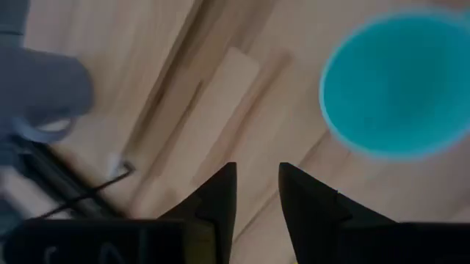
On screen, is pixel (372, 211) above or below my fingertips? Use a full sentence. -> Pixel (372, 211) appears below the fingertips in the image.
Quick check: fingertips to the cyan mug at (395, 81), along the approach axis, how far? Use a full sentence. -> Along the tool axis, the cyan mug at (395, 81) sits beyond the tool tip by 114 mm.
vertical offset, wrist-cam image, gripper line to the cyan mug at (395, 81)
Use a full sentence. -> Viewed through the wrist-mounted camera, the cyan mug at (395, 81) is displaced vertically from the gripper's boresight by 29 mm up.
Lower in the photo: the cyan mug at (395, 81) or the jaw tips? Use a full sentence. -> In the photo, the jaw tips appear lower than the cyan mug at (395, 81).
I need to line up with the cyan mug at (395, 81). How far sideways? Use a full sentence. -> In the left-right direction, the cyan mug at (395, 81) is displaced from the claw by 128 mm right.
